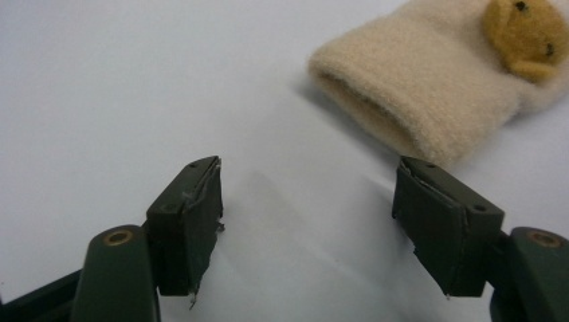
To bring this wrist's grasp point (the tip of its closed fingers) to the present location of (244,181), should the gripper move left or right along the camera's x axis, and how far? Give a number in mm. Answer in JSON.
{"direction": "left", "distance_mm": 24}

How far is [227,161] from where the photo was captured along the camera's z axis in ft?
0.40

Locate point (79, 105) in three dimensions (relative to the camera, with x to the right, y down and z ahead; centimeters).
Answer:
(-9.5, -2.6, 13.5)

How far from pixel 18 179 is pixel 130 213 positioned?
0.167ft

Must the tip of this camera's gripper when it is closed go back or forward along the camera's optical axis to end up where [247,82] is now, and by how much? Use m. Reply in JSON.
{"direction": "forward", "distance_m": 0.030}

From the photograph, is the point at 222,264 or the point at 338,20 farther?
the point at 338,20

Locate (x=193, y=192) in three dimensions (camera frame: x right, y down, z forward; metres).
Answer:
(-0.022, 0.008, 0.071)

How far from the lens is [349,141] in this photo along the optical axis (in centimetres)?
12.5

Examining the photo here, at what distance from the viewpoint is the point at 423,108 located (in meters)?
0.10

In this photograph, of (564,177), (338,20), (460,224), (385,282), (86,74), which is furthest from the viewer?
(338,20)

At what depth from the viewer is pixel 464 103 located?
10.4cm

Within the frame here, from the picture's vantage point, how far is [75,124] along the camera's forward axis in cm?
13.0

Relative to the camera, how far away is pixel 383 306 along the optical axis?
0.309ft

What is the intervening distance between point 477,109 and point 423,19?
51mm

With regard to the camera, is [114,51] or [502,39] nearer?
[502,39]

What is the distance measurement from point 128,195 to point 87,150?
0.03 m

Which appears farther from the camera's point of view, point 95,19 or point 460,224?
point 95,19

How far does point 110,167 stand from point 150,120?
26 mm

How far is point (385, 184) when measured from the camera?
4.53 inches

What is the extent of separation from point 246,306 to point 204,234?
0.03 meters

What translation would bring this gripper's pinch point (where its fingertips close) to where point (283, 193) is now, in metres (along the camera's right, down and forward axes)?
(-0.009, 0.006, 0.001)

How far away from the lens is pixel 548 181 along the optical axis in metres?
0.12

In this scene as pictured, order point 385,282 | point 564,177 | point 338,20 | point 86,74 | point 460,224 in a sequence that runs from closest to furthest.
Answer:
point 460,224 → point 385,282 → point 564,177 → point 86,74 → point 338,20

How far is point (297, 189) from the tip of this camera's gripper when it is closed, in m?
0.006

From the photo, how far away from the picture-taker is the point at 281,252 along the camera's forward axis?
0.335ft

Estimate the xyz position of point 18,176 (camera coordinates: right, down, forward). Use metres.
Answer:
(-0.107, 0.006, 0.117)

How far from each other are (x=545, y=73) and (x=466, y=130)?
0.06m
